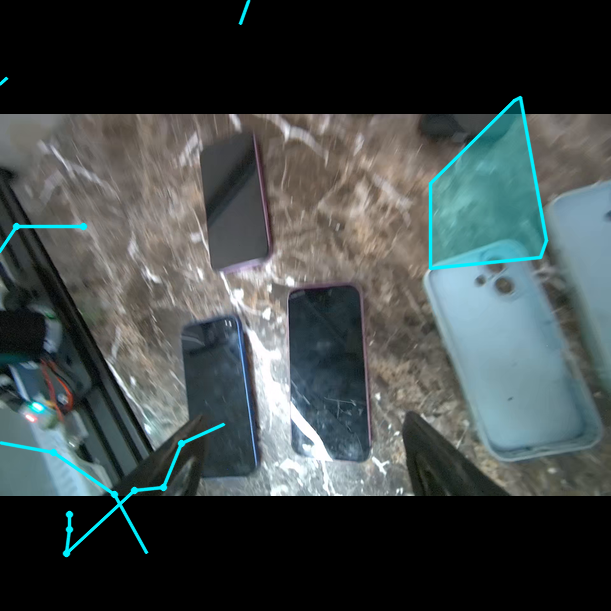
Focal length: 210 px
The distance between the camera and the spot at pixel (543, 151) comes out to 183 millimeters.
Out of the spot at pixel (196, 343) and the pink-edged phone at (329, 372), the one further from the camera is the spot at pixel (196, 343).
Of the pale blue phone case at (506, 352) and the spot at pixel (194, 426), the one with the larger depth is the pale blue phone case at (506, 352).
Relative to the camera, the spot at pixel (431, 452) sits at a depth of 72 millimeters.
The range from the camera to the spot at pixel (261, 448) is 209 millimeters.
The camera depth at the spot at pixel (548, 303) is 171 millimeters.
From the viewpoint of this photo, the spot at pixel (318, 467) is 195 millimeters away.
